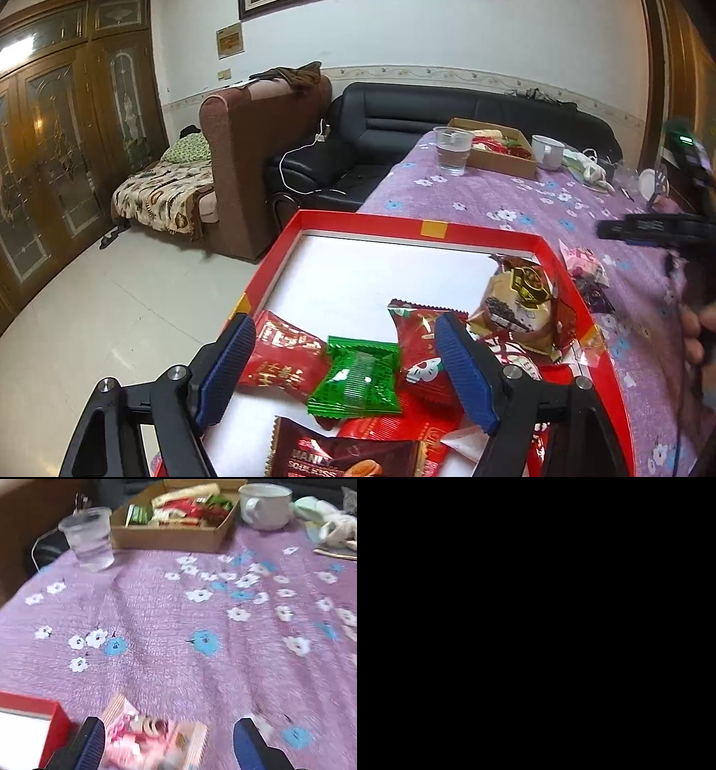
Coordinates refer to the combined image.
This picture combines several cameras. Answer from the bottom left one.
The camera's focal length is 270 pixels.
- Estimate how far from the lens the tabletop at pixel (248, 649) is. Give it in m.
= 0.224
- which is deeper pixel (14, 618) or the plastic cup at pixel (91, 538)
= plastic cup at pixel (91, 538)
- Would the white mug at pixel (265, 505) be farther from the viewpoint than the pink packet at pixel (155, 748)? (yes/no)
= yes
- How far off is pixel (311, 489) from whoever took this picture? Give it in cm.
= 109.2
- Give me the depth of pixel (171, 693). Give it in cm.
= 20.0
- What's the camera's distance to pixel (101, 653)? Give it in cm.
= 23.8
